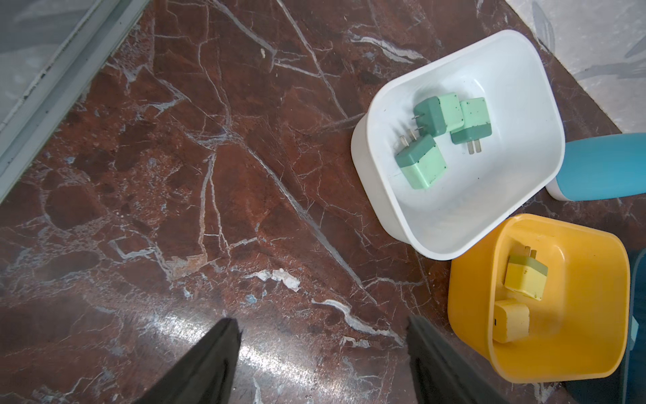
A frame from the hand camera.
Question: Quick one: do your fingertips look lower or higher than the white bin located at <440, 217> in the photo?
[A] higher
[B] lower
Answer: B

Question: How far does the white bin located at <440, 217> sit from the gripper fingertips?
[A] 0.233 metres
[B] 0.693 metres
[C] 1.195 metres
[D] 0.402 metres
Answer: A

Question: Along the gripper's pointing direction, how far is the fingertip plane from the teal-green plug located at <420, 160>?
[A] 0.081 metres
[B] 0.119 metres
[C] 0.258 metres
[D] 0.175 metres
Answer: D

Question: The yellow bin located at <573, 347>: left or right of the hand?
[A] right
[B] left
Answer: A

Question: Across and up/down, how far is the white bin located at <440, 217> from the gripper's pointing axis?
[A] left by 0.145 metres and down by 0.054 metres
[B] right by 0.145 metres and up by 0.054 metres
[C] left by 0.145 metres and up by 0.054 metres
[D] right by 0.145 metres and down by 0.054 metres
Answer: D

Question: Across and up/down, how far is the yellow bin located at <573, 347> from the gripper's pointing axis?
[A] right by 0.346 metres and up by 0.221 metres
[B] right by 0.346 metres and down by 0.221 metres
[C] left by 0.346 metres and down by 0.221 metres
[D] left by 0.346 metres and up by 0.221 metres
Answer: B

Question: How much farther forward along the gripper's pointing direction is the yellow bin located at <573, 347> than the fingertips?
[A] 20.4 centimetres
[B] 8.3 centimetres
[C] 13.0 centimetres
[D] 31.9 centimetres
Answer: C

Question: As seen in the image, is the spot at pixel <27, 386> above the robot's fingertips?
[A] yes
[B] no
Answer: B

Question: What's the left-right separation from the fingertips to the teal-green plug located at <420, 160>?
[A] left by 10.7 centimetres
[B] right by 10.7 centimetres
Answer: B

